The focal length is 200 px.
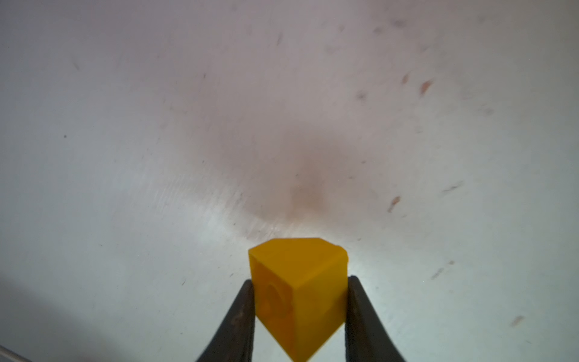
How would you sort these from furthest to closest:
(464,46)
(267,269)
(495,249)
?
1. (495,249)
2. (464,46)
3. (267,269)

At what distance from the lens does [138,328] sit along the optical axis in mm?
144

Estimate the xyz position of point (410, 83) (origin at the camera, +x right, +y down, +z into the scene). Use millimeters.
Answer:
(67, -49, 113)

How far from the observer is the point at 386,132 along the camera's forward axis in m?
0.118

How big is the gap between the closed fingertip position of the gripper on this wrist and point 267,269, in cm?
2.7

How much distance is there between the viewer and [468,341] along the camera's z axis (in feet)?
0.473

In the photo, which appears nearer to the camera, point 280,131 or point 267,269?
point 267,269

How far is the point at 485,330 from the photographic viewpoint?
0.142 meters

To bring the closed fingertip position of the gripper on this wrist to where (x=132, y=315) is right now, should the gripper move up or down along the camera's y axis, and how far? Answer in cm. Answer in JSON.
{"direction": "down", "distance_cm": 4.0}

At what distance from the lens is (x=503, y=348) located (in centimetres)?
14.5

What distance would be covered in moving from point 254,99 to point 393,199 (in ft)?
0.328

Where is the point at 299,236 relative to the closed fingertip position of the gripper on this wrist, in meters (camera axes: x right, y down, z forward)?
(0.006, -0.016, 0.035)

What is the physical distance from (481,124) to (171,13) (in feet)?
0.596

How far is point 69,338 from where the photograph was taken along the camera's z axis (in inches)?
5.77

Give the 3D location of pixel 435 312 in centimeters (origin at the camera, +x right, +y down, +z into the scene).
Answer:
(10.0, 8.7, 14.0)

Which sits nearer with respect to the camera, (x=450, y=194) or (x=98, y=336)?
(x=450, y=194)

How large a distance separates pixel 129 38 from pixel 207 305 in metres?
0.158

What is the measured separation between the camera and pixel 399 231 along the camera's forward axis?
0.129 m

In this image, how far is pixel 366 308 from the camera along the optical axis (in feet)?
0.245

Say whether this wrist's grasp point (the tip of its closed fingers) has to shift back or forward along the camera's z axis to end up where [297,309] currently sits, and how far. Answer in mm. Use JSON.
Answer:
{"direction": "back", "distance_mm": 27}

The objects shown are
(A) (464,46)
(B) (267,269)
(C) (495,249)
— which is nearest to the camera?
(B) (267,269)

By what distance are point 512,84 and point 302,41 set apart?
0.119 meters

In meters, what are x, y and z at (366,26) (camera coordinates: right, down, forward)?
(0.040, -0.075, 0.108)

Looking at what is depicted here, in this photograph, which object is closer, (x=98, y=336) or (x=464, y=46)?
(x=464, y=46)

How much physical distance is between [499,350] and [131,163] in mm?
277

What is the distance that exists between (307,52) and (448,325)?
19.2 cm

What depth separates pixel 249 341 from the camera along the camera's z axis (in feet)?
0.286
